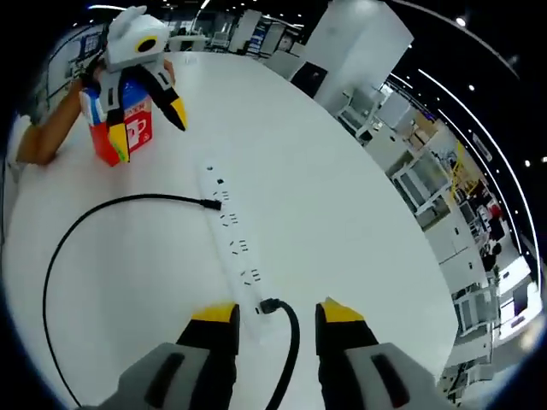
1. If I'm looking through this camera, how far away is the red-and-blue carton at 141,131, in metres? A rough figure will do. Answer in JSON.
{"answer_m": 0.23}
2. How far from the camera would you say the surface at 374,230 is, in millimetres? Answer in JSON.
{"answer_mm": 356}
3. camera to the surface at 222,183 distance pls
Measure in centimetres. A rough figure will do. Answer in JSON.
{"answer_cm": 28}
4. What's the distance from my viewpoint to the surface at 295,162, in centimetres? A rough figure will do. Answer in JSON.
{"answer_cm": 37}
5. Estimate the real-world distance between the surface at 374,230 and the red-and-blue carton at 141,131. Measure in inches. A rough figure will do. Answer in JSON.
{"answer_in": 20}
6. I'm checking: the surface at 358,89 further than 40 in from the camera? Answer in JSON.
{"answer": true}
